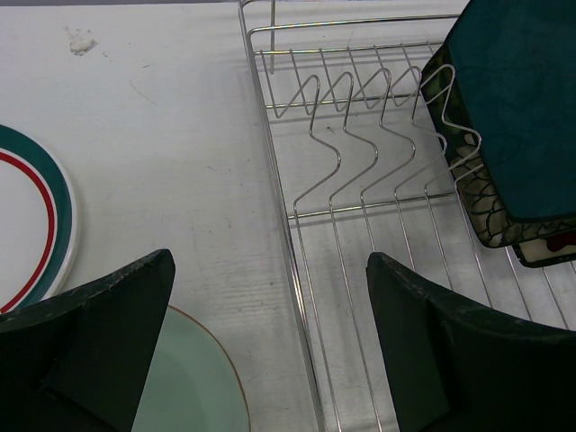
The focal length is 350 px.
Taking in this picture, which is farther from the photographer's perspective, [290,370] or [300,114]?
[300,114]

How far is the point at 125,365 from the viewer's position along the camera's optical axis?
0.349 feet

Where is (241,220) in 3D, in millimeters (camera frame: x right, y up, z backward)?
(-35, -1, -318)

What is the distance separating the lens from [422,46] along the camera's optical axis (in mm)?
399

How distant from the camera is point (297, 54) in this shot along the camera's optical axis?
377 millimetres

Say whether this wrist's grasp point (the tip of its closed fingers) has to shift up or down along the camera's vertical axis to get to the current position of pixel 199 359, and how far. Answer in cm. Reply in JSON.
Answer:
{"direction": "down", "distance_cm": 8.9}

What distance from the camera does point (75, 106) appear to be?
13.21 inches

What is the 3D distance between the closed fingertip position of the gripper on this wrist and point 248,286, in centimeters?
15.9

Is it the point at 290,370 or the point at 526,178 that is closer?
the point at 526,178

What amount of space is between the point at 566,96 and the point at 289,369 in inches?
10.66

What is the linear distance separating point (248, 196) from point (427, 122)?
0.20 meters

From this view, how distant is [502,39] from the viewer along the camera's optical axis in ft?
0.82

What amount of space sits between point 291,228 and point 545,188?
0.19 m

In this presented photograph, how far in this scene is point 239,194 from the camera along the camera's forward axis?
325 millimetres

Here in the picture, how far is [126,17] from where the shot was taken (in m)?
0.37

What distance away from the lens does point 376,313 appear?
0.442 feet

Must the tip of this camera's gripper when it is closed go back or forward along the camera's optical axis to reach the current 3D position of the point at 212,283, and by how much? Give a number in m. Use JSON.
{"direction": "forward", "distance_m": 0.150}

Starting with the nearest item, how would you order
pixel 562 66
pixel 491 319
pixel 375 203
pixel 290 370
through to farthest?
pixel 491 319 → pixel 562 66 → pixel 290 370 → pixel 375 203

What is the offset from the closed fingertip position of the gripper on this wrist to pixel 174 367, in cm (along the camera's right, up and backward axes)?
(-7.6, -9.6, -11.8)

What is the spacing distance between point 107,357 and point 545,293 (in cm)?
37.4

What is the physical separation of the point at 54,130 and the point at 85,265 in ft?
0.44

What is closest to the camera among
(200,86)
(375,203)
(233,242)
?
(233,242)

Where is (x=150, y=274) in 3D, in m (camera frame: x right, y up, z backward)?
(-0.047, -0.020, -0.126)

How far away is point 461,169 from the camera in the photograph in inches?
11.96

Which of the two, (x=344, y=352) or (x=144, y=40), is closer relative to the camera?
(x=344, y=352)

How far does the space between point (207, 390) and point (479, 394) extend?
239 mm

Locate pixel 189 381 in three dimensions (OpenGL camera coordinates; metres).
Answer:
(-0.069, -0.123, -0.266)
